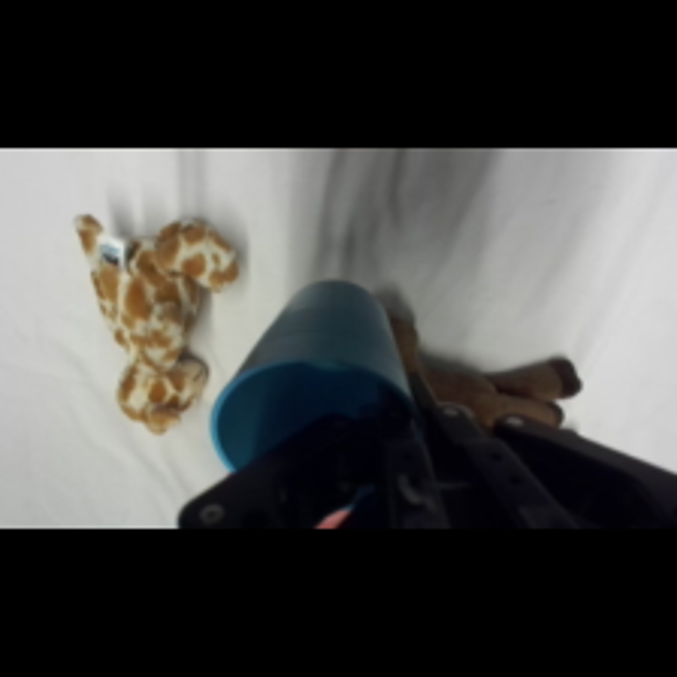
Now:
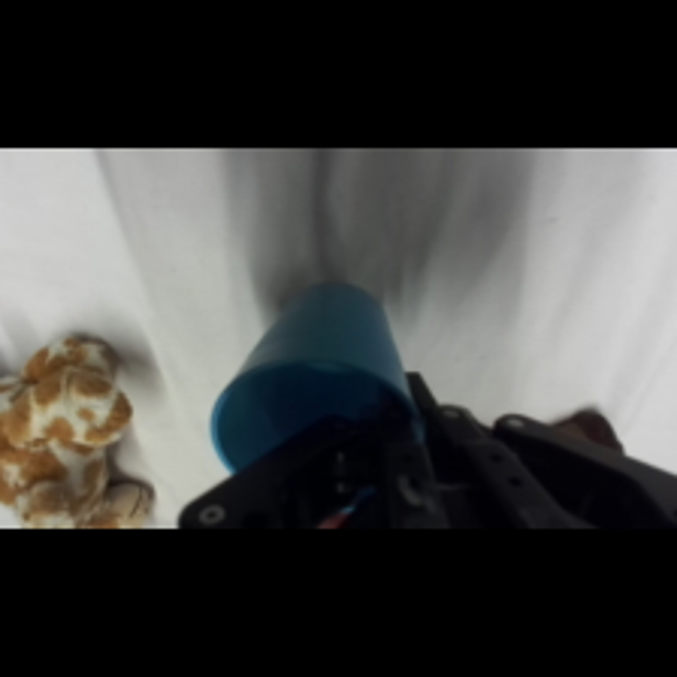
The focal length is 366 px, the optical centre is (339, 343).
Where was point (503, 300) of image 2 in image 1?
[510, 250]
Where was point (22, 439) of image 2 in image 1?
[164, 268]
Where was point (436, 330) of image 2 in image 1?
[460, 265]
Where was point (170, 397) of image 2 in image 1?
[250, 287]
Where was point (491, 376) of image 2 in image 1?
[493, 310]
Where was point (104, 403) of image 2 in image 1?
[226, 256]
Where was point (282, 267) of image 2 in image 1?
[361, 197]
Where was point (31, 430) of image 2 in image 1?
[173, 262]
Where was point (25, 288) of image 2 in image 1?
[170, 179]
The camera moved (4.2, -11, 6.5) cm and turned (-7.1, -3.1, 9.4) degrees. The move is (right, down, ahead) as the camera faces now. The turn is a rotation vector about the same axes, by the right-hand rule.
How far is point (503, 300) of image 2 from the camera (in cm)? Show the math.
In image 1: (510, 250)
Lens distortion: small
With the camera's turn undone = (510, 250) rotated by (7.1, 3.1, -9.4) degrees = (520, 166)
Disparity in y = 166 - 300 = -134 px
Pixels from centre = 166 - 343 = -177 px
Depth = (focal length × move down - pixels from centre × move ahead) / disparity = (366 × (-11) - (-177) × 6.5) / (-134) = (-4026 - (-1150.5)) / (-134) = -2875.5 / (-134) = 21.5 cm
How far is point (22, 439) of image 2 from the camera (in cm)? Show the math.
In image 1: (164, 268)
Lens distortion: small
With the camera's turn undone = (164, 268) rotated by (7.1, 3.1, -9.4) degrees = (170, 251)
Disparity in y = 251 - 439 = -188 px
Pixels from centre = 251 - 343 = -92 px
Depth = (focal length × move down - pixels from centre × move ahead) / disparity = (366 × (-11) - (-92) × 6.5) / (-188) = (-4026 - (-598)) / (-188) = -3428 / (-188) = 18.2 cm
